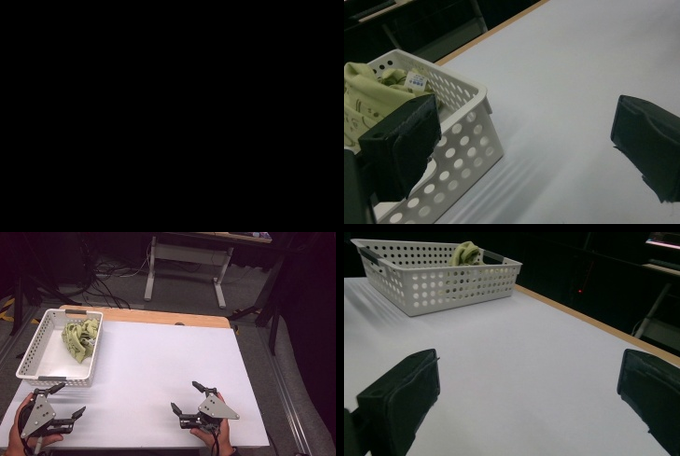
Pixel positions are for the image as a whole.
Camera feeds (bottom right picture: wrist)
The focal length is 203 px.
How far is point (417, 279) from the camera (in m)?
0.318
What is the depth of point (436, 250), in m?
0.509
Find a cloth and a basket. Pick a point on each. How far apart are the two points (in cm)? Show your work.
Cloth: pixel (464, 253), depth ≈ 41.6 cm
Basket: pixel (440, 283), depth ≈ 35.4 cm
Offset in the image plane ≈ 8.5 cm
Depth offset = 41.6 - 35.4 = 6.2 cm
Total distance = √(offset in the image plane² + depth offset²) = √(8.5² + 6.2²) = 10.5 cm
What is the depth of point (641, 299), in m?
1.546
